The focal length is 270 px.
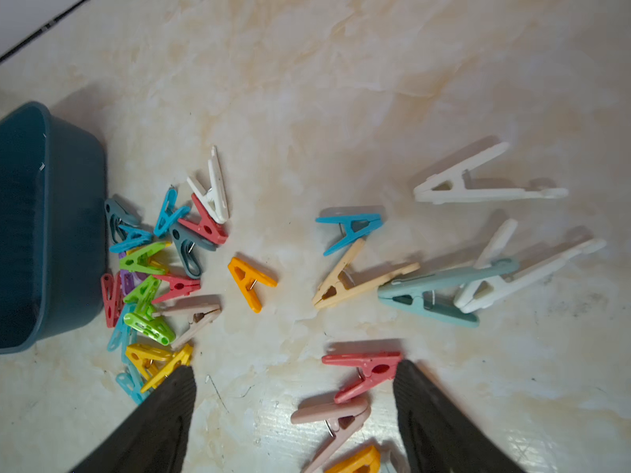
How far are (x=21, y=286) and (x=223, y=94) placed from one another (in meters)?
0.350

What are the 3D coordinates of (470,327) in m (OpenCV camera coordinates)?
(0.098, 0.054, 0.178)

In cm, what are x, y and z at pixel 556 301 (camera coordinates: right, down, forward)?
(14.5, 3.6, 17.2)

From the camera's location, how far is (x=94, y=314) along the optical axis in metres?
0.280

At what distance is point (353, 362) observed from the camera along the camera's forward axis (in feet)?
0.636

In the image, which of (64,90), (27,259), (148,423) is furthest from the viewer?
(64,90)

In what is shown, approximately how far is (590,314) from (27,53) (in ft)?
2.614

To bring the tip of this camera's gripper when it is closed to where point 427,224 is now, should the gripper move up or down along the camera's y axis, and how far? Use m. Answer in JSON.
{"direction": "up", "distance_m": 0.057}

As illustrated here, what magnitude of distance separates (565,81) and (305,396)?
0.899 ft

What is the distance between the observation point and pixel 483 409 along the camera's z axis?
179 millimetres

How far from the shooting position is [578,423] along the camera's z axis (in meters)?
0.164

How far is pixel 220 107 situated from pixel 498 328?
11.69 inches

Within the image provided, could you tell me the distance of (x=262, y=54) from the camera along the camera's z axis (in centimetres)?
26.0

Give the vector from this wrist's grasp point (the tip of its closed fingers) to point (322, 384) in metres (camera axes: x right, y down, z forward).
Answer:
(0.011, 0.060, 0.116)

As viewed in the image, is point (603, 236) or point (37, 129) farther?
point (37, 129)

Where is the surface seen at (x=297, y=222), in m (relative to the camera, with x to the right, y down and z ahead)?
(-0.016, -0.012, 0.230)

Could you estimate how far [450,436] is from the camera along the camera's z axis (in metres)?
0.070

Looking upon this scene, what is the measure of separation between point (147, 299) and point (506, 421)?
312 millimetres

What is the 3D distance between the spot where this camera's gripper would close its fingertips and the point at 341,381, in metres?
0.127

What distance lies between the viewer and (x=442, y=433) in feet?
0.241

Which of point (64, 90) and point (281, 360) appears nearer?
point (281, 360)

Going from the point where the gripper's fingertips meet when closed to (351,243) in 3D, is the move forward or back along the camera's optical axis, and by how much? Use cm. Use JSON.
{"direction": "forward", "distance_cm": 11.2}

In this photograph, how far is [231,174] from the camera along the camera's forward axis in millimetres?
257

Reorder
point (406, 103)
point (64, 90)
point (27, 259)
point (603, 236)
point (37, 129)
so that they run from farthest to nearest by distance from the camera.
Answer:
1. point (64, 90)
2. point (27, 259)
3. point (37, 129)
4. point (406, 103)
5. point (603, 236)

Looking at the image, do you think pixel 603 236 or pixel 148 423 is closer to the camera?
pixel 148 423

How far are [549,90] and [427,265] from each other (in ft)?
0.429

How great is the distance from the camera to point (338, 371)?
8.21 inches
